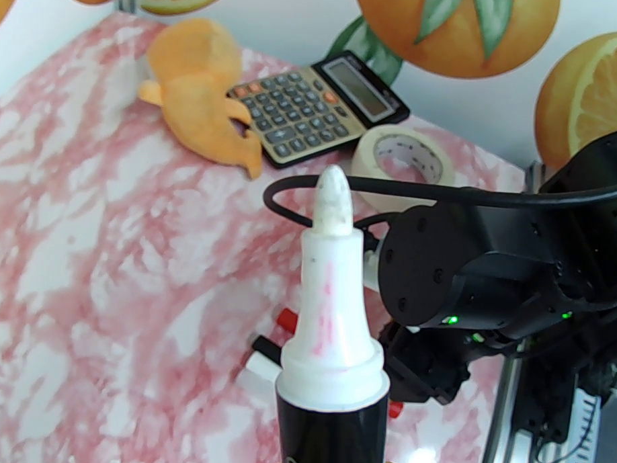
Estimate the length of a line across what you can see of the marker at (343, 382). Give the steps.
Actual span: about 1.4 cm
Edges: (276, 382), (388, 382)
Span in pixels = 388 - 276 = 112 px
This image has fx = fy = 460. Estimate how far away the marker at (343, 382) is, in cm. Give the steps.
Depth = focal length * actual span / span in pixels = 460 * 1.4 / 112 = 5.8 cm
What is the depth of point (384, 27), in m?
0.556
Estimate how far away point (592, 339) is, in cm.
34.0
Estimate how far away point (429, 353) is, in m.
0.296
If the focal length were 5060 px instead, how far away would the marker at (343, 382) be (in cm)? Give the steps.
Depth = focal length * actual span / span in pixels = 5060 * 1.4 / 112 = 63.2 cm
